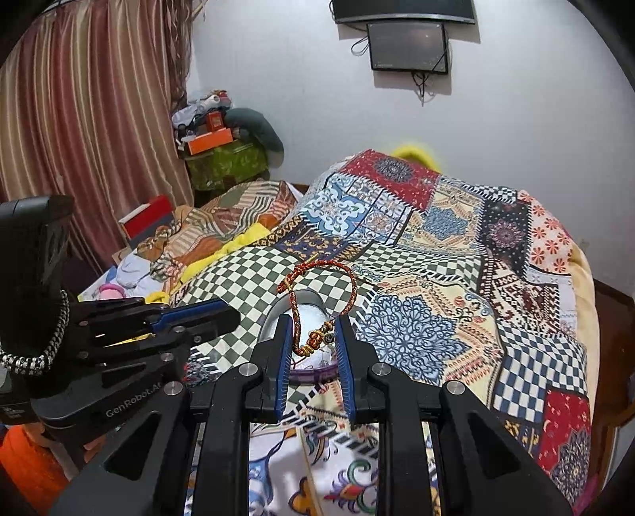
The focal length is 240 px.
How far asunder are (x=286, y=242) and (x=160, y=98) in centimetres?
179.3

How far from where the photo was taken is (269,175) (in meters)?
1.843

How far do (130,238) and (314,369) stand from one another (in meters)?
1.176

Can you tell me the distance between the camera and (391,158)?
26.08 inches

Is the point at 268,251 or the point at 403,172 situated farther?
the point at 403,172

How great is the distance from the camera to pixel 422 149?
3.743 feet

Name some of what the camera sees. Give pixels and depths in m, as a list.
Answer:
- patchwork bedspread (457, 278): 0.296 m
- tin (306, 305): 0.278 m

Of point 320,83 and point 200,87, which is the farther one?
point 200,87

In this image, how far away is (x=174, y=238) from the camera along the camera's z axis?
32.87 inches

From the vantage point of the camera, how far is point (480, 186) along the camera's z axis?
1.764ft

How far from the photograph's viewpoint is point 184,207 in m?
0.978

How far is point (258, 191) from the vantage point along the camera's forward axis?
3.500ft

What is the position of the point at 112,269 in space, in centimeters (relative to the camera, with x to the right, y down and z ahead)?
(-81.8, 2.8, 77.8)

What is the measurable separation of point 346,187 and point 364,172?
84mm

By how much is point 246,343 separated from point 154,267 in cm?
61.8

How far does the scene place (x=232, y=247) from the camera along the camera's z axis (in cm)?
54.3

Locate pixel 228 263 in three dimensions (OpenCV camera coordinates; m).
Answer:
(-0.123, 0.001, 0.359)
